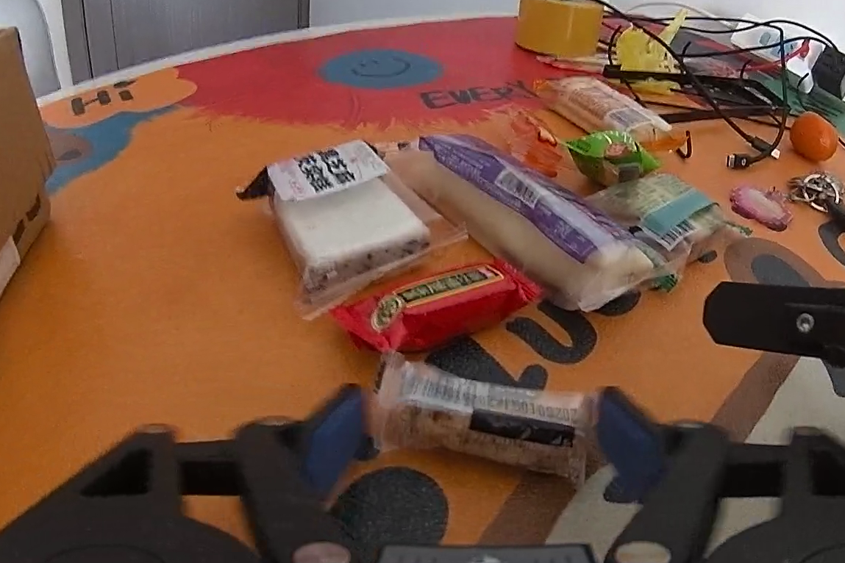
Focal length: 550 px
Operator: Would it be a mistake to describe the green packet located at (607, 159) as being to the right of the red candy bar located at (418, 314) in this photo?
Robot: no
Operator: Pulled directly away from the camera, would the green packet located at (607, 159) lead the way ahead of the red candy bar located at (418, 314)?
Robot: yes
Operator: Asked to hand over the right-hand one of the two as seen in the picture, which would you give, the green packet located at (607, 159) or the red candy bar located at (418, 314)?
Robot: the green packet
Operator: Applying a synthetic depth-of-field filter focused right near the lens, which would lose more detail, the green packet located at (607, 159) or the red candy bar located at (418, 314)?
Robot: the green packet
